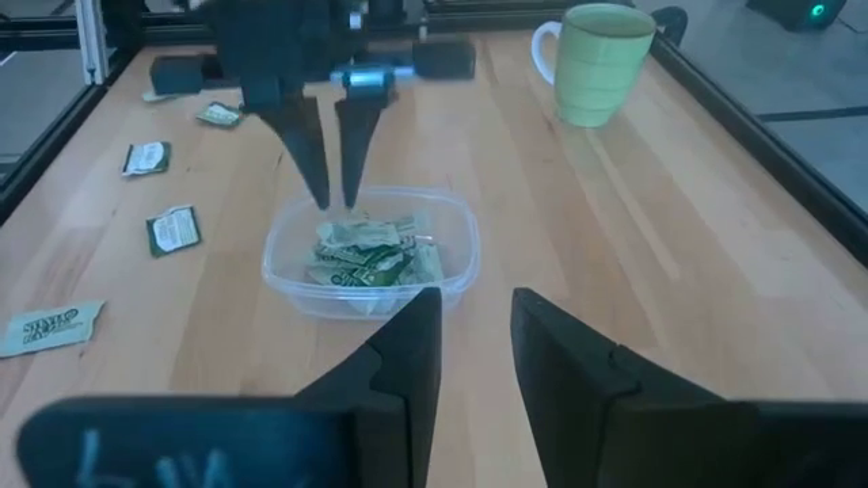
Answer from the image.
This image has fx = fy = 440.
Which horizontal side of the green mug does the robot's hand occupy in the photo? left
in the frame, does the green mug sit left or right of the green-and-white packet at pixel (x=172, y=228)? right
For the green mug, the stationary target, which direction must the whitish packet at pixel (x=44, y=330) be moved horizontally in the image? right
